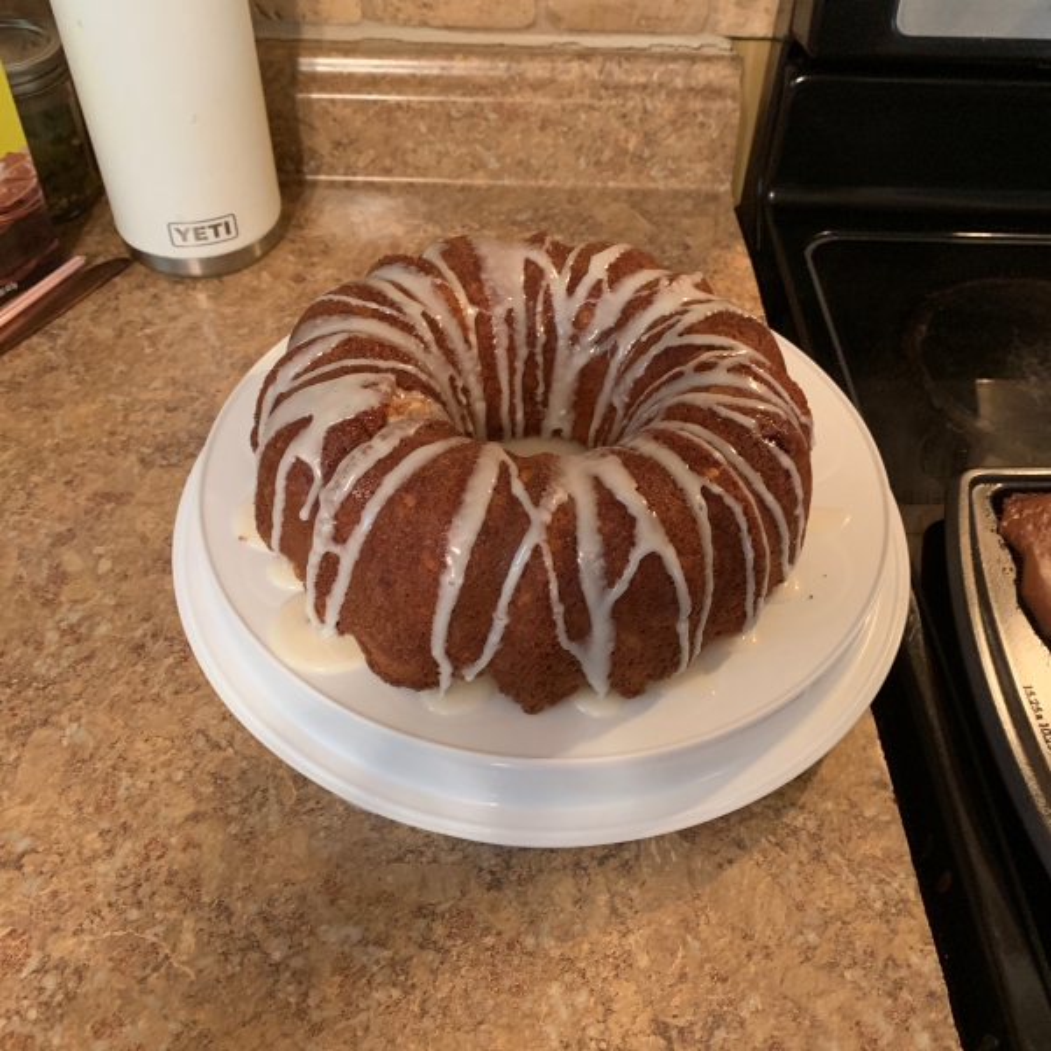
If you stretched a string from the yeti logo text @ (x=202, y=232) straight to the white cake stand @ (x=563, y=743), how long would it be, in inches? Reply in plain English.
The straight-line distance between the yeti logo text @ (x=202, y=232) and the white cake stand @ (x=563, y=743) is 16.6 in.

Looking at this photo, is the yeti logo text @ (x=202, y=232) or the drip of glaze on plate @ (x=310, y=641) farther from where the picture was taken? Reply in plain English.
Given the yeti logo text @ (x=202, y=232) and the drip of glaze on plate @ (x=310, y=641), the farther one from the lens is the yeti logo text.

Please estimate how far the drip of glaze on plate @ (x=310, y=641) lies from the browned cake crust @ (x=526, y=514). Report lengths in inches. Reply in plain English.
Taking depth into account, the drip of glaze on plate @ (x=310, y=641) and the browned cake crust @ (x=526, y=514) are 4.7 in apart.

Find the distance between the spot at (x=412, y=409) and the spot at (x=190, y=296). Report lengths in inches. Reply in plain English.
The vector from the spot at (x=412, y=409) to the spot at (x=190, y=296) has a length of 11.8 in.

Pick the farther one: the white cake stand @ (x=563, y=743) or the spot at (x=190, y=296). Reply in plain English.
In this photo, of the white cake stand @ (x=563, y=743) and the spot at (x=190, y=296), the more distant one is the spot at (x=190, y=296).

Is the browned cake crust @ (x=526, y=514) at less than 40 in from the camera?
yep

